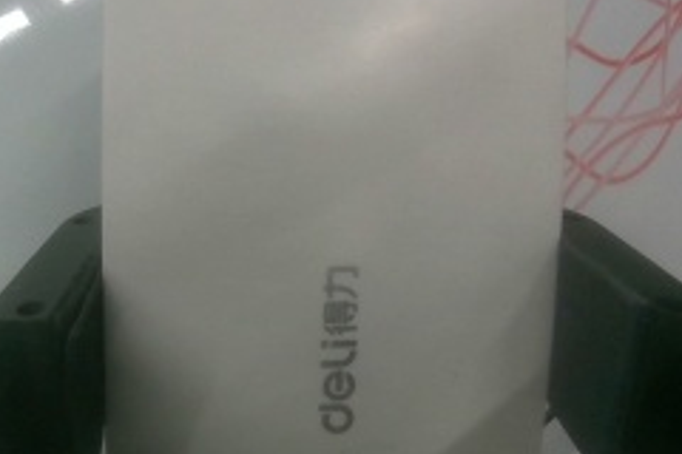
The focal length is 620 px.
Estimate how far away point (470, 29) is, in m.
0.080
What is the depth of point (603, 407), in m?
0.073
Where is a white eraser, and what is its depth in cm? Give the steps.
Position in the image: (333, 217)
Edge pixels: (103, 204), (561, 204)
Apparent size = 561 - 103 = 458 px
True size: about 6.2 cm
Distance = focal length * true size / apparent size = 620 * 6.2 / 458 = 8.4 cm
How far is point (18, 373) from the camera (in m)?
0.069
